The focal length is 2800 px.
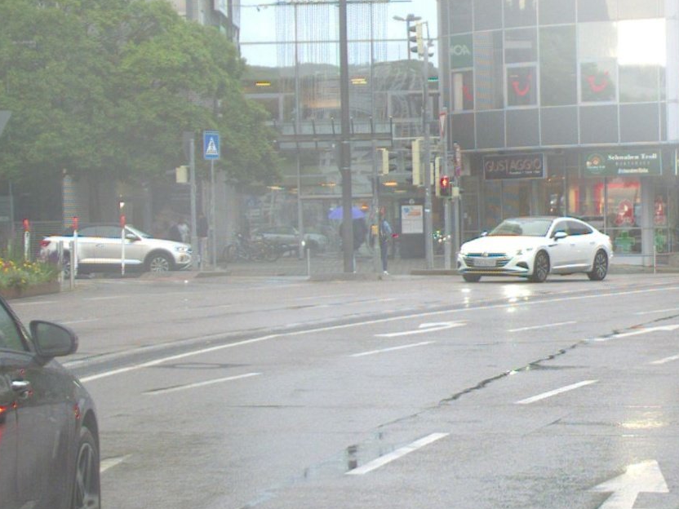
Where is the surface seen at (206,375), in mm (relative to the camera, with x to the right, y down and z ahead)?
(-1135, 1035, 24046)

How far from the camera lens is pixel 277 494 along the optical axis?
46.0 feet

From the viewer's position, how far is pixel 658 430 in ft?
59.3

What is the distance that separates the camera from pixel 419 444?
1697 cm

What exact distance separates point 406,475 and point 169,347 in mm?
12861

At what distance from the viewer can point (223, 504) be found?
13.4 m

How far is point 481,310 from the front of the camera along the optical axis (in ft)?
120

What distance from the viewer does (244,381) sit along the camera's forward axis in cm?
2294

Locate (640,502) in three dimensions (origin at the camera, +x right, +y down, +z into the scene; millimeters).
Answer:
(1459, 1197, 13549)

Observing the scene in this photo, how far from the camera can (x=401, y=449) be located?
16605 mm

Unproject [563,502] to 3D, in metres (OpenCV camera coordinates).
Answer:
(1.10, 1.21, 13.72)

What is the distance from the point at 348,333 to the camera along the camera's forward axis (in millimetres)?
30454

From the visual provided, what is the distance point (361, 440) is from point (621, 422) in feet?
6.24

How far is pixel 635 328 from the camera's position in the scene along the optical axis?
3095 centimetres
